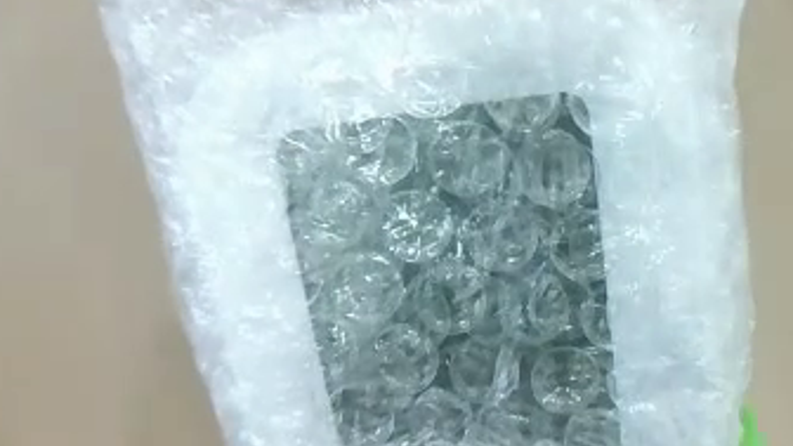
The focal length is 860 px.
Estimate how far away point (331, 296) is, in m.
0.11
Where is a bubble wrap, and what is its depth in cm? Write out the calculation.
Pixel: (447, 374)
Opposite edges: (181, 308), (750, 300)
Span in pixels = √((750 - 181)² + (308 - 300)²) = 569 px
Actual span ≈ 7.5 cm
Distance = focal length × actual span / span in pixels = 860 × 7.5 / 569 = 11.3 cm
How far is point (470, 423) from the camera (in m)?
0.11
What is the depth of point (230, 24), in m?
0.10
